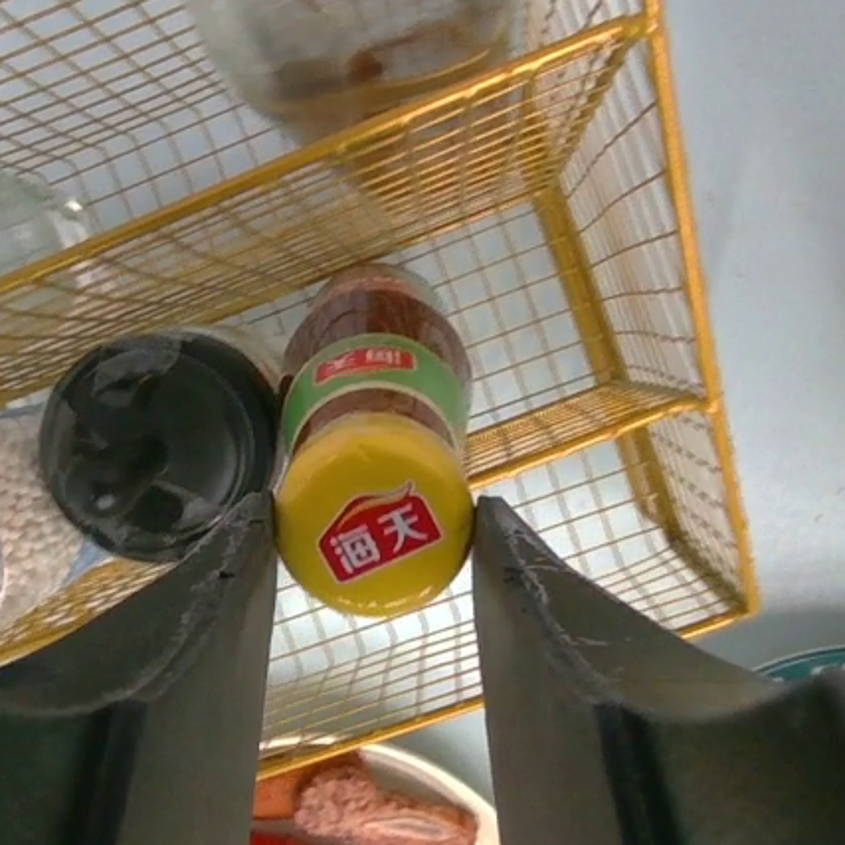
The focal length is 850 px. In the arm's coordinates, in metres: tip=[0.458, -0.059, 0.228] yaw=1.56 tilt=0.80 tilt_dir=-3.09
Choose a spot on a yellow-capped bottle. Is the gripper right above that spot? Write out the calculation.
Yellow-capped bottle: pixel (373, 497)
Spot straight below the gripper: (378, 519)
Error right in the picture ≈ 0.000 m
Error up in the picture ≈ 0.007 m
Picture right, in the arm's axes = (cos(yaw), sin(yaw)) = (cos(1.56), sin(1.56)) = (0.011, 1.000)
Picture up, in the arm's axes = (-sin(yaw), cos(yaw)) = (-1.000, 0.011)
Move = error right * picture right + error up * picture up = 0.000 * (0.011, 1.000) + 0.007 * (-1.000, 0.011) = (-0.007, 0.000) m
New position = tip + move = (0.458, -0.059) + (-0.007, 0.000) = (0.451, -0.059) m
Length of the move = sqrt((-0.007)^2 + 0.000^2) = 0.007 m
Lined up (within 0.02 m)? 0.007 < 0.02, so yes
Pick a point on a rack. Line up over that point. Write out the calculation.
Rack: pixel (6, 44)
Spot straight below the gripper: (378, 519)
Error right in the picture ≈ -0.173 m
Error up in the picture ≈ 0.159 m
Picture right, in the arm's axes = (cos(yaw), sin(yaw)) = (cos(1.56), sin(1.56)) = (0.011, 1.000)
Picture up, in the arm's axes = (-sin(yaw), cos(yaw)) = (-1.000, 0.011)
Move = error right * picture right + error up * picture up = -0.173 * (0.011, 1.000) + 0.159 * (-1.000, 0.011) = (-0.161, -0.171) m
New position = tip + move = (0.458, -0.059) + (-0.161, -0.171) = (0.297, -0.230) m
Length of the move = sqrt((-0.161)^2 + (-0.171)^2) = 0.235 m
Already lined up (within 0.02 m)? 0.235 >= 0.02, so no
